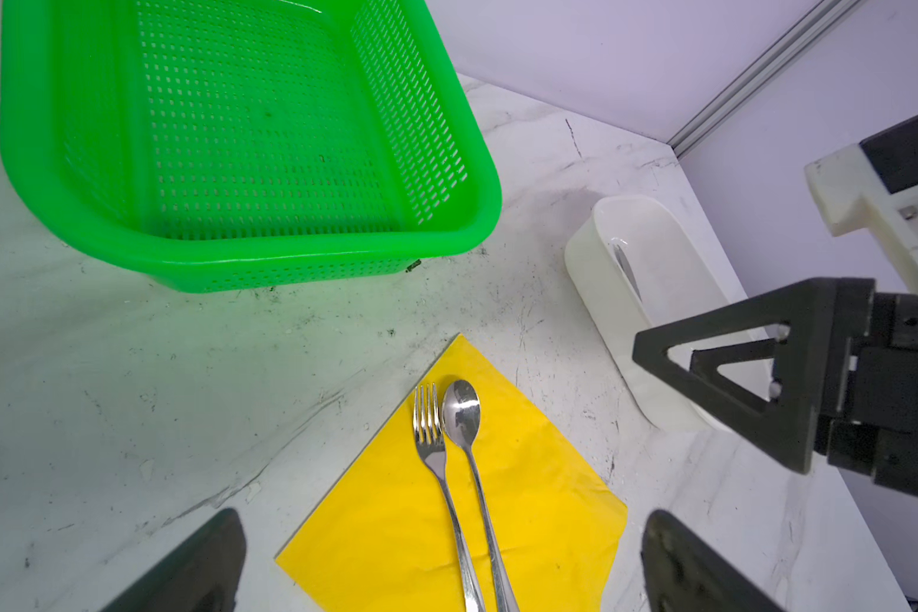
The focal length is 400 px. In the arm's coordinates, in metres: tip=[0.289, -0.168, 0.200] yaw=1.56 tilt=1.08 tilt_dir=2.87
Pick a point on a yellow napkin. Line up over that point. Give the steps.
Yellow napkin: at (369, 556)
Going straight down, the gripper lands at: (312, 562)
Error right in the picture: about 0.034 m
Error up in the picture: about 0.002 m
Picture right, in the arm's axes = (cos(yaw), sin(yaw)) = (cos(1.56), sin(1.56)) = (0.011, 1.000)
Picture up, in the arm's axes = (-sin(yaw), cos(yaw)) = (-1.000, 0.011)
Move = error right * picture right + error up * picture up = 0.034 * (0.011, 1.000) + 0.002 * (-1.000, 0.011) = (-0.002, 0.034) m
Target = tip + move = (0.289, -0.168) + (-0.002, 0.034) = (0.287, -0.134) m
Distance to move = sqrt((-0.002)^2 + 0.034^2) = 0.034 m
Lined up to begin with (within 0.02 m)? 0.034 >= 0.02, so no
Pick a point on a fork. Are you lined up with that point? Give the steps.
Fork: at (424, 414)
Going straight down, the gripper lands at: (312, 562)
Error right in the picture: about 0.066 m
Error up in the picture: about 0.089 m
Picture right, in the arm's axes = (cos(yaw), sin(yaw)) = (cos(1.56), sin(1.56)) = (0.011, 1.000)
Picture up, in the arm's axes = (-sin(yaw), cos(yaw)) = (-1.000, 0.011)
Move = error right * picture right + error up * picture up = 0.066 * (0.011, 1.000) + 0.089 * (-1.000, 0.011) = (-0.088, 0.067) m
Target = tip + move = (0.289, -0.168) + (-0.088, 0.067) = (0.201, -0.101) m
Distance to move = sqrt((-0.088)^2 + 0.067^2) = 0.111 m
Lined up (within 0.02 m)? 0.111 >= 0.02, so no
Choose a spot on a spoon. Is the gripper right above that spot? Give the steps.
Spoon: at (460, 402)
Going straight down, the gripper lands at: (312, 562)
Error right in the picture: about 0.089 m
Error up in the picture: about 0.096 m
Picture right, in the arm's axes = (cos(yaw), sin(yaw)) = (cos(1.56), sin(1.56)) = (0.011, 1.000)
Picture up, in the arm's axes = (-sin(yaw), cos(yaw)) = (-1.000, 0.011)
Move = error right * picture right + error up * picture up = 0.089 * (0.011, 1.000) + 0.096 * (-1.000, 0.011) = (-0.095, 0.090) m
Target = tip + move = (0.289, -0.168) + (-0.095, 0.090) = (0.194, -0.078) m
Distance to move = sqrt((-0.095)^2 + 0.090^2) = 0.131 m
Lined up (within 0.02 m)? 0.131 >= 0.02, so no
